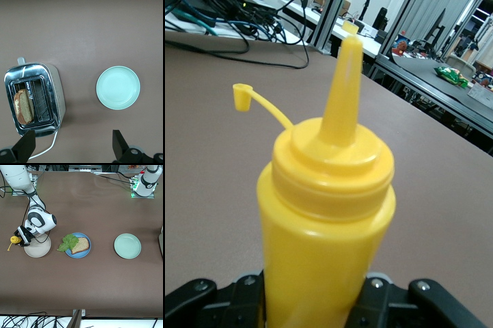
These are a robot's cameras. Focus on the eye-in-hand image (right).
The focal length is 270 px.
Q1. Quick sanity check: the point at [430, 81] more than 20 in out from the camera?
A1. yes

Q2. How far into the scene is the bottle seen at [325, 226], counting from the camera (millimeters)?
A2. The distance from the camera to the bottle seen at [325, 226] is 74 mm.

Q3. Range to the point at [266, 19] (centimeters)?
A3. The camera is separated from the point at [266, 19] by 75 cm.

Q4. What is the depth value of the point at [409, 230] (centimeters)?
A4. From where the picture was taken, the point at [409, 230] is about 31 cm away.

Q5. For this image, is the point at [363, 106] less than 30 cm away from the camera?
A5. no

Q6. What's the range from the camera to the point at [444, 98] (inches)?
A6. Measured from the camera, the point at [444, 98] is 51 in away.

